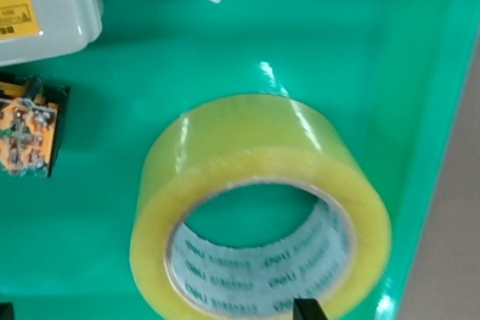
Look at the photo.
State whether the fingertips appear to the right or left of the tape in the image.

left

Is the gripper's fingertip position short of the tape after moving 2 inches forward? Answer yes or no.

yes

